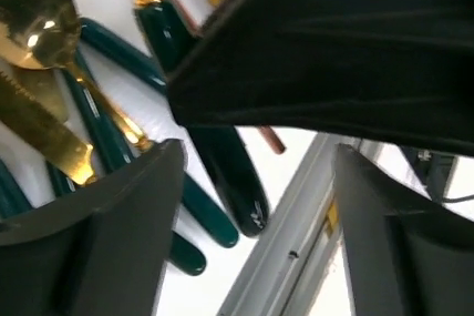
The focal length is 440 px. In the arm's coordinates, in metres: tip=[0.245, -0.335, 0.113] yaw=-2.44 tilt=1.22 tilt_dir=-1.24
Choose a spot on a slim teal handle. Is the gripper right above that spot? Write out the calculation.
Slim teal handle: at (187, 258)
Where the gripper would land: (254, 151)
Error right in the image ≈ 0.036 m (measured parallel to the ground, though from here the point appears left of the landing spot)
Error up in the image ≈ -0.051 m
Image right, in the arm's axes = (cos(yaw), sin(yaw)) = (cos(-2.44), sin(-2.44)) = (-0.764, -0.645)
Image up, in the arm's axes = (-sin(yaw), cos(yaw)) = (0.645, -0.764)
Move = error right · image right + error up · image up = 0.036 · (-0.764, -0.645) + (-0.051) · (0.645, -0.764) = (-0.060, 0.016) m
Goal = tip + move = (0.245, -0.335) + (-0.060, 0.016) = (0.185, -0.319) m
Distance to move = √((-0.060)² + 0.016²) = 0.062 m
Lined up (within 0.02 m)? 0.062 ≥ 0.02, so no
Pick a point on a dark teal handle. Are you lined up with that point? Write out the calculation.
Dark teal handle: at (8, 199)
Where the gripper would land: (254, 151)
Error right in the image ≈ -0.053 m
Error up in the image ≈ -0.018 m
Image right, in the arm's axes = (cos(yaw), sin(yaw)) = (cos(-2.44), sin(-2.44)) = (-0.764, -0.645)
Image up, in the arm's axes = (-sin(yaw), cos(yaw)) = (0.645, -0.764)
Move = error right · image right + error up · image up = -0.053 · (-0.764, -0.645) + (-0.018) · (0.645, -0.764) = (0.029, 0.048) m
Goal = tip + move = (0.245, -0.335) + (0.029, 0.048) = (0.274, -0.287) m
Distance to move = √(0.029² + 0.048²) = 0.056 m
Lined up (within 0.02 m)? 0.056 ≥ 0.02, so no
